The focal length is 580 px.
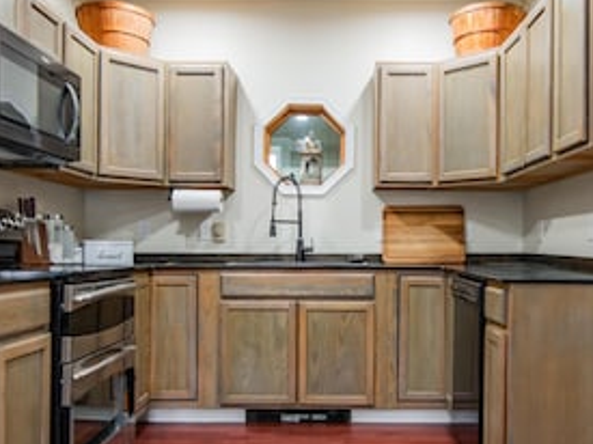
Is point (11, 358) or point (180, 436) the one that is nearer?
point (11, 358)

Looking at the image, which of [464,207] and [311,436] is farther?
[464,207]

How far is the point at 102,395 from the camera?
8.09 ft

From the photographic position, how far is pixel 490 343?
95.7 inches

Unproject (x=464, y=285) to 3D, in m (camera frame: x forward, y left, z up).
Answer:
(2.82, -0.80, -0.31)

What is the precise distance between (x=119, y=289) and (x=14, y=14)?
4.17 feet

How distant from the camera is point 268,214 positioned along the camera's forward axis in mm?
3912

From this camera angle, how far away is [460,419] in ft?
9.39

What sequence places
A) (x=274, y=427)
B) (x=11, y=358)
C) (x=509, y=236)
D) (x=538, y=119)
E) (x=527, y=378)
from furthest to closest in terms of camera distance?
1. (x=509, y=236)
2. (x=274, y=427)
3. (x=538, y=119)
4. (x=527, y=378)
5. (x=11, y=358)

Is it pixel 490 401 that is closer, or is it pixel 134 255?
pixel 490 401

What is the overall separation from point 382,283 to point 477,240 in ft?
2.96

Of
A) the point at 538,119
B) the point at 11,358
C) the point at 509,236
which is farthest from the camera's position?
the point at 509,236

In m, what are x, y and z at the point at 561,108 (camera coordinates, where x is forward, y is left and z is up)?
(2.44, -1.08, 0.46)

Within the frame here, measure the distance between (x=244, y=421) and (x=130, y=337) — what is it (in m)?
0.98

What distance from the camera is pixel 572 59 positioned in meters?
2.35

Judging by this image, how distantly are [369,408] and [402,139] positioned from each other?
1.64m

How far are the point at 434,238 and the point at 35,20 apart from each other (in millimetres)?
2665

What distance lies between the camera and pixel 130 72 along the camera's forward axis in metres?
3.42

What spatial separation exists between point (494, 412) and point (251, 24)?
2.85 metres

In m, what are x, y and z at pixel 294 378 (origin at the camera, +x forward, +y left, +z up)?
(3.33, 0.02, -0.91)

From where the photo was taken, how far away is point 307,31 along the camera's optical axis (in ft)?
13.0

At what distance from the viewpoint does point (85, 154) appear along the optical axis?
3104 mm

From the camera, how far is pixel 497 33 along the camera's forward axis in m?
3.59
